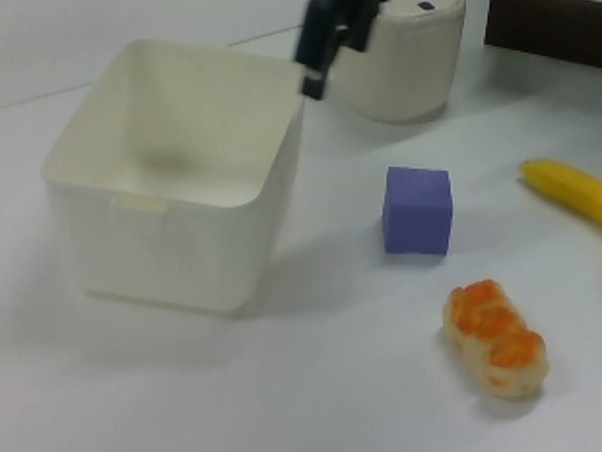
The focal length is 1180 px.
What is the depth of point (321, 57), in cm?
94.5
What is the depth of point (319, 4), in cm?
92.9
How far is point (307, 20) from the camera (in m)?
0.936
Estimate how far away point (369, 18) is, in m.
1.053
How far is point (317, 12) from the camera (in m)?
0.931
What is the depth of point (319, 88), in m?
0.990
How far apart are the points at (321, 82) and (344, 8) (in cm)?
7.1
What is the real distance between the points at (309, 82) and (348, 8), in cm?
7.3
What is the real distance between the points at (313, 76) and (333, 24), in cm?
6.7
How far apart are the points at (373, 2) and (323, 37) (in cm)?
10.0
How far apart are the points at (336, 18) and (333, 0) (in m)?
0.016
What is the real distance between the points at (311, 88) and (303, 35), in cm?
6.2
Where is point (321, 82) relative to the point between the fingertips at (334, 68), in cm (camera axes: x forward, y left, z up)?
-5.1, 0.8, -1.3
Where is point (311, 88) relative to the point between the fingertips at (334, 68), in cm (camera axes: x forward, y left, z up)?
-5.0, 1.6, -1.7
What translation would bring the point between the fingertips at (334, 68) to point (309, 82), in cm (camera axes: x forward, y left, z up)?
-5.5, 1.8, -1.3
